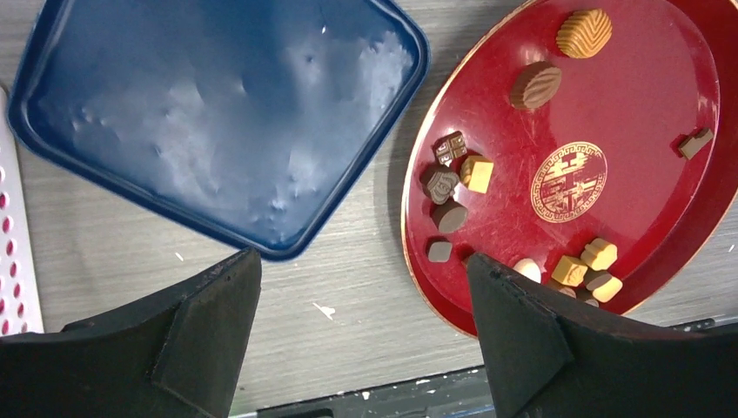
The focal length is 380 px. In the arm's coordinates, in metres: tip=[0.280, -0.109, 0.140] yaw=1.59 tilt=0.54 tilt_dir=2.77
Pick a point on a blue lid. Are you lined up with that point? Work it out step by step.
Blue lid: at (218, 104)
Going straight down, the gripper lands at: (324, 172)
Offset right in the picture ≈ -0.064 m
Offset up in the picture ≈ 0.047 m
Picture right, in the arm's axes = (cos(yaw), sin(yaw)) = (cos(1.59), sin(1.59)) = (-0.019, 1.000)
Picture up, in the arm's axes = (-sin(yaw), cos(yaw)) = (-1.000, -0.019)
Move = offset right * picture right + offset up * picture up = -0.064 * (-0.019, 1.000) + 0.047 * (-1.000, -0.019) = (-0.046, -0.065) m
New position = tip + move = (0.280, -0.109) + (-0.046, -0.065) = (0.234, -0.174) m
Distance to move = sqrt((-0.046)^2 + (-0.065)^2) = 0.080 m
Lined up (within 0.02 m)? 0.080 >= 0.02, so no
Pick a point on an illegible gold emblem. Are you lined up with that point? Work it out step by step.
Illegible gold emblem: at (570, 178)
Going straight down, the gripper lands at: (324, 172)
Offset right in the picture ≈ 0.200 m
Offset up in the picture ≈ -0.015 m
Picture right, in the arm's axes = (cos(yaw), sin(yaw)) = (cos(1.59), sin(1.59)) = (-0.019, 1.000)
Picture up, in the arm's axes = (-sin(yaw), cos(yaw)) = (-1.000, -0.019)
Move = offset right * picture right + offset up * picture up = 0.200 * (-0.019, 1.000) + (-0.015) * (-1.000, -0.019) = (0.011, 0.200) m
New position = tip + move = (0.280, -0.109) + (0.011, 0.200) = (0.291, 0.091) m
Distance to move = sqrt(0.011^2 + 0.200^2) = 0.200 m
Lined up (within 0.02 m)? 0.200 >= 0.02, so no
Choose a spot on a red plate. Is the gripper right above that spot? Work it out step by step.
Red plate: at (649, 91)
Going straight down, the gripper lands at: (324, 172)
Offset right in the picture ≈ 0.254 m
Offset up in the picture ≈ 0.052 m
Picture right, in the arm's axes = (cos(yaw), sin(yaw)) = (cos(1.59), sin(1.59)) = (-0.019, 1.000)
Picture up, in the arm's axes = (-sin(yaw), cos(yaw)) = (-1.000, -0.019)
Move = offset right * picture right + offset up * picture up = 0.254 * (-0.019, 1.000) + 0.052 * (-1.000, -0.019) = (-0.057, 0.253) m
New position = tip + move = (0.280, -0.109) + (-0.057, 0.253) = (0.223, 0.144) m
Distance to move = sqrt((-0.057)^2 + 0.253^2) = 0.259 m
Lined up (within 0.02 m)? 0.259 >= 0.02, so no
